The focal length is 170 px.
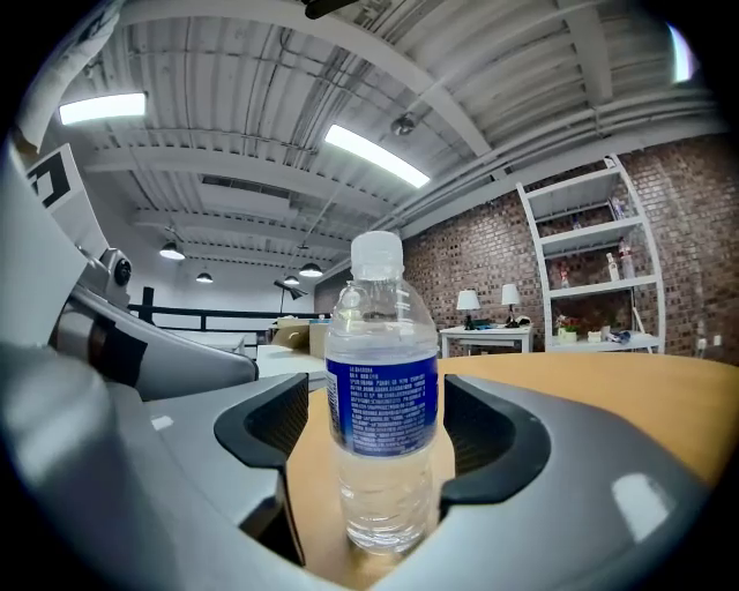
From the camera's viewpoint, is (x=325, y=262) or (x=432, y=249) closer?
(x=432, y=249)

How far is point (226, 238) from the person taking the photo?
3.61m

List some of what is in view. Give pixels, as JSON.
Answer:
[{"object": "upright bottle", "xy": [382, 404]}]

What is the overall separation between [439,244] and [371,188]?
1.42 metres

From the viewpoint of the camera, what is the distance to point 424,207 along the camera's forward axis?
2.44 meters

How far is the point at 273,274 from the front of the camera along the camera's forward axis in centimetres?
486.2

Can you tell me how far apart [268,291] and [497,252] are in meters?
5.55

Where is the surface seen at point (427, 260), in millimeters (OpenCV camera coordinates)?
(886, -505, 2688)

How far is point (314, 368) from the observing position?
1.617 ft

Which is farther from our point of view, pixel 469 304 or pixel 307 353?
pixel 469 304

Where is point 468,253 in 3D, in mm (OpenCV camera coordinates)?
(1287, -517, 2137)

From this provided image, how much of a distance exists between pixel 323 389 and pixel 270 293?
17.521ft

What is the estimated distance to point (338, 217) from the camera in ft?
10.39

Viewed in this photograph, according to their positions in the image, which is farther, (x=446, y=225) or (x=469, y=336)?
(x=446, y=225)

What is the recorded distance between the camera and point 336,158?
194.0cm

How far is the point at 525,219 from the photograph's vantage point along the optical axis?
1.51 meters

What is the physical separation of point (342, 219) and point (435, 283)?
2115mm

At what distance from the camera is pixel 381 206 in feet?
9.38
